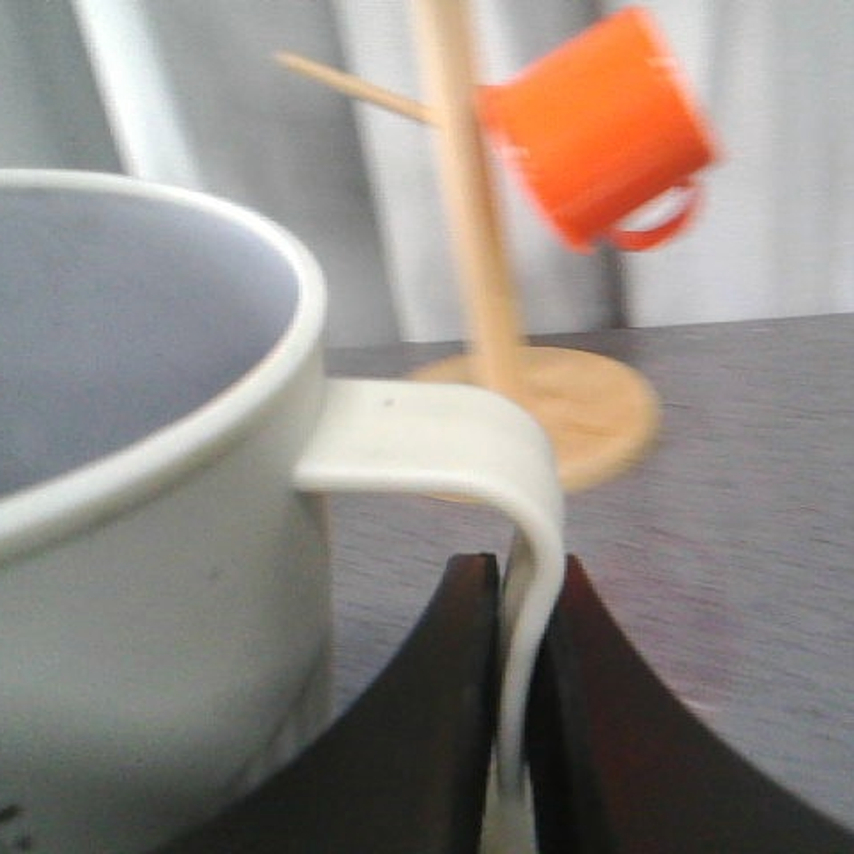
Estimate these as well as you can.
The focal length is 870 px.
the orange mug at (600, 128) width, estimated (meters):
0.06
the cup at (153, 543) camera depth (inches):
3
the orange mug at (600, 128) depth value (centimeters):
32
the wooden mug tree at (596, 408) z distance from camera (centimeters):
39
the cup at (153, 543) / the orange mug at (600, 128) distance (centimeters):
28
